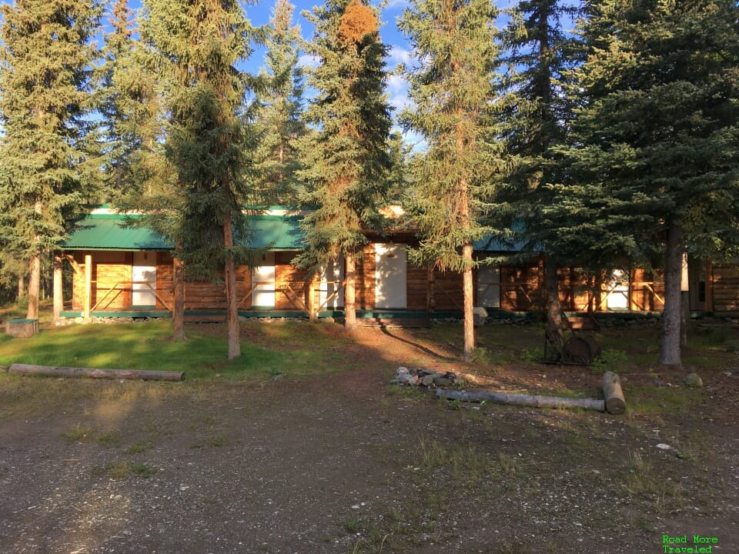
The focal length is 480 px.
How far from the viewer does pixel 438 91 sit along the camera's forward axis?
11.9 metres

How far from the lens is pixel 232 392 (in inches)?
388

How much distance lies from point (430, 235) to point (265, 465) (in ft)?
26.0

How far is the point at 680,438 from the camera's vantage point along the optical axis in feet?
22.1

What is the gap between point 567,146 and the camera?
11.3 m

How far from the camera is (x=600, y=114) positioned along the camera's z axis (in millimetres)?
10500

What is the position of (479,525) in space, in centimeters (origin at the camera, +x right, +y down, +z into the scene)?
(97, 220, 427)

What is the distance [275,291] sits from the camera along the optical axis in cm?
2036

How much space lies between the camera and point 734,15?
9.80m

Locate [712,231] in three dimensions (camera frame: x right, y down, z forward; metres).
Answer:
(7.02, -0.92, 9.91)

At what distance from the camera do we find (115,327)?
17.7 metres

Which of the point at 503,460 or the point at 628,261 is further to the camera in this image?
the point at 628,261

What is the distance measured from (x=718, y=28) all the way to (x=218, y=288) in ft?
57.9

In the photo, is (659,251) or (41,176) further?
(41,176)

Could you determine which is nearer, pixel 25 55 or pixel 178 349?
pixel 178 349

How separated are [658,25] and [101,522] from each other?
1276cm

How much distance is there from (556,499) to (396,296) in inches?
616

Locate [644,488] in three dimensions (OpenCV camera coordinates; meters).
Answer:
(2.83, 2.18, 4.98)

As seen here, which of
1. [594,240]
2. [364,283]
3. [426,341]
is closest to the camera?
[594,240]

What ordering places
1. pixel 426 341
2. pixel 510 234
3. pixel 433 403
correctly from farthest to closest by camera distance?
pixel 426 341 > pixel 510 234 > pixel 433 403

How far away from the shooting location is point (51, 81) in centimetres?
1855

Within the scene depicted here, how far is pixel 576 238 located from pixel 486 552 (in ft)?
27.3

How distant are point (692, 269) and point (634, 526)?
68.6 ft
